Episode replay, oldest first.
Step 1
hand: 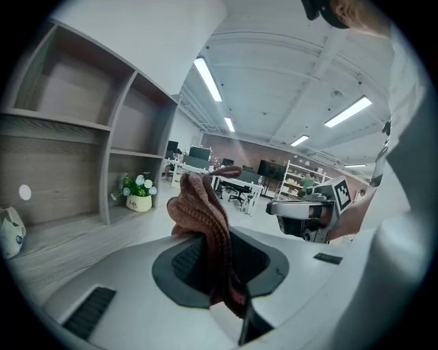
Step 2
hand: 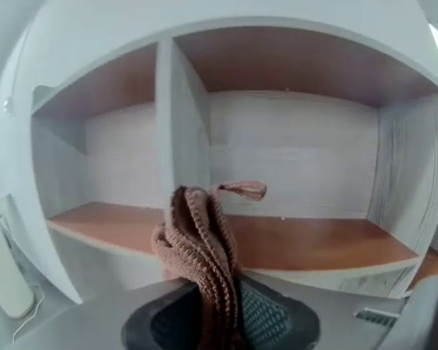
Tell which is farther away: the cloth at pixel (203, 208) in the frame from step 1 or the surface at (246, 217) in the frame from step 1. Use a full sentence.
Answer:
My answer is the surface at (246, 217) in the frame from step 1.
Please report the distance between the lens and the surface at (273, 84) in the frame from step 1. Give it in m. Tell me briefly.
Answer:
Roughly 1.65 m from the viewpoint.
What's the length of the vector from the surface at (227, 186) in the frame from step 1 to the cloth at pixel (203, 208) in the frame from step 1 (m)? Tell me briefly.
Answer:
Roughly 3.86 m.
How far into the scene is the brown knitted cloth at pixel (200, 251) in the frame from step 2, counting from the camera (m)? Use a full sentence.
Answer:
The brown knitted cloth at pixel (200, 251) in the frame from step 2 sits about 0.09 m away.
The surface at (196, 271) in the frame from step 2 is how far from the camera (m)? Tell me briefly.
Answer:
0.08 m or so.
